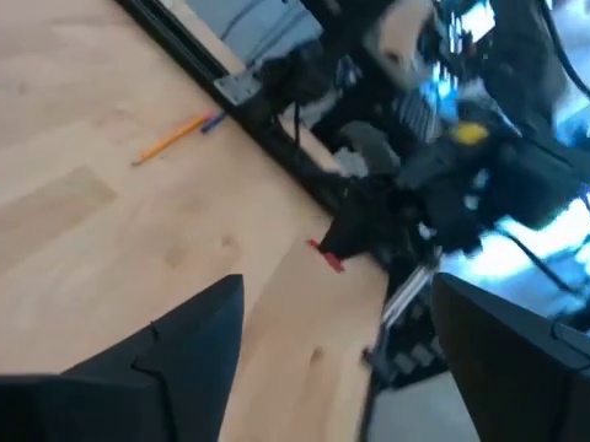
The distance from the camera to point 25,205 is 13.8 in.
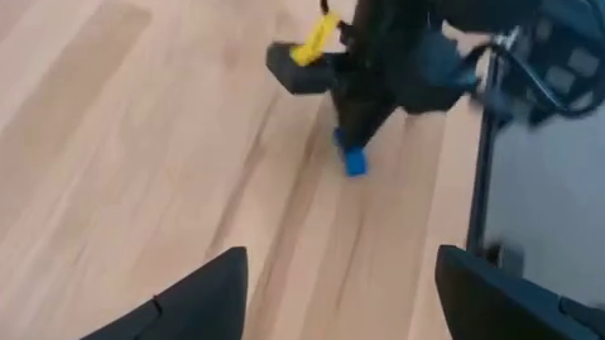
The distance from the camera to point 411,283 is 14.6 in.
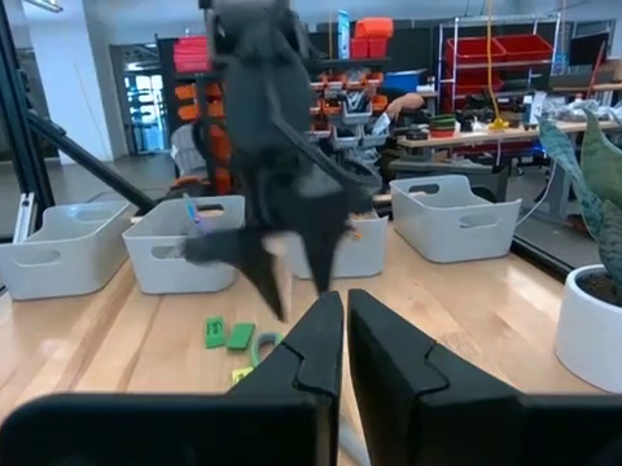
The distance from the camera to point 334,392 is 2.4 in.
